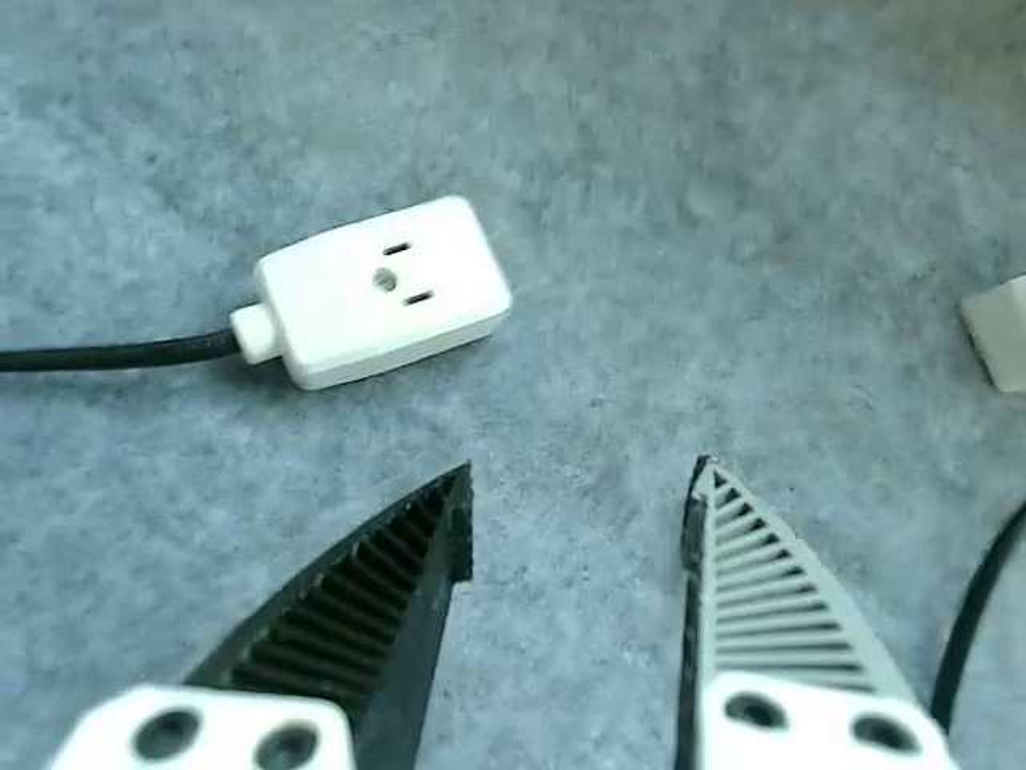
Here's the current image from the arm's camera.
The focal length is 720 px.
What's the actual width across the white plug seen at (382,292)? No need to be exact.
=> 3 cm
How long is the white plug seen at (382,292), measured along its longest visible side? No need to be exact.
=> 6 cm
